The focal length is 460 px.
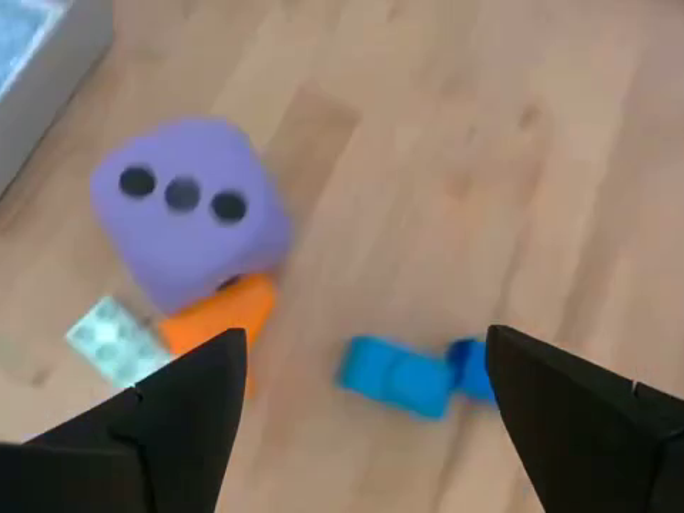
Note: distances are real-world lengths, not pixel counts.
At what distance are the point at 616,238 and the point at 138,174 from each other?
12.96 inches

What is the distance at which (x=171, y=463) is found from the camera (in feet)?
0.214

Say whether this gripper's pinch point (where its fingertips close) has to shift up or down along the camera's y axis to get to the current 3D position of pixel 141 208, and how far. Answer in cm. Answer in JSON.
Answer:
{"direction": "up", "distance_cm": 4.2}

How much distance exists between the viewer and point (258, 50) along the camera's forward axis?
327 mm

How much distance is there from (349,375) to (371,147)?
161mm

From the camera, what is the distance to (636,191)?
0.363 meters

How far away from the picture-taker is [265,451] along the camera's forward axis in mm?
265

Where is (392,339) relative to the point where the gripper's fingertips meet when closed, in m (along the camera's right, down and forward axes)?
(0.027, 0.033, 0.187)

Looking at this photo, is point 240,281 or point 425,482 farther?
point 425,482

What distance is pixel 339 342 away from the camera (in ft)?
0.949

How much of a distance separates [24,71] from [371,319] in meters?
0.239

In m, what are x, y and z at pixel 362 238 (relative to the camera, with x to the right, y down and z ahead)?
(0.013, -0.012, 0.309)

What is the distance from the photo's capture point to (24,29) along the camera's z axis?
9.98 inches

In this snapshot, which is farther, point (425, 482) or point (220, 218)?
point (425, 482)

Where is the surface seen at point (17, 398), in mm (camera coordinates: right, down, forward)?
(-180, 79, 245)

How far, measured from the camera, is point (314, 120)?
1.059 ft

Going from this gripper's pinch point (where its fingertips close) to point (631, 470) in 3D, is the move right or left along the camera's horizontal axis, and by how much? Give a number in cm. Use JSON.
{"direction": "right", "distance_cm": 3.4}

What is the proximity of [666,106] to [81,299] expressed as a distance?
0.464 meters

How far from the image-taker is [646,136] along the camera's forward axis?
1.244 feet

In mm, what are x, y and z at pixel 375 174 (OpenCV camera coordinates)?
(23, -57, 322)

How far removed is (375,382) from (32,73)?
248 mm

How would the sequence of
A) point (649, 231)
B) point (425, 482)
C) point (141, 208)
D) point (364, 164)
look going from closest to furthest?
1. point (141, 208)
2. point (425, 482)
3. point (364, 164)
4. point (649, 231)

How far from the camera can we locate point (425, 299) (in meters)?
0.308

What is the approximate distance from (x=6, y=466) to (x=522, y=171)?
1.178 feet

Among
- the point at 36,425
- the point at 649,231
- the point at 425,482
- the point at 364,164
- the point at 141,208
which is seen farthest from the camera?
the point at 649,231

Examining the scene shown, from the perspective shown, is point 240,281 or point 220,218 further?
point 240,281

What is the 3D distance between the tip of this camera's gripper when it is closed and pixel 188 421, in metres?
0.049
